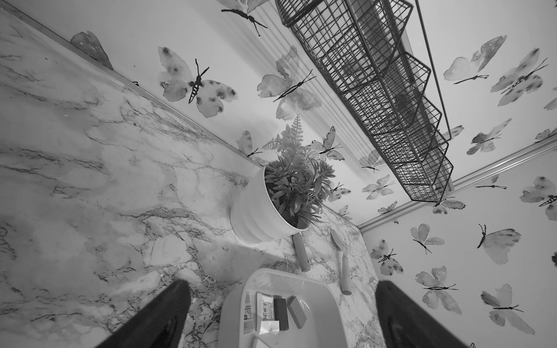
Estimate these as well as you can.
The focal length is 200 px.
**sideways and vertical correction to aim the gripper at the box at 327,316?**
It needs 3.5 in right and 11.8 in down.

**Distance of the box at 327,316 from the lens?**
Its depth is about 14.6 in.

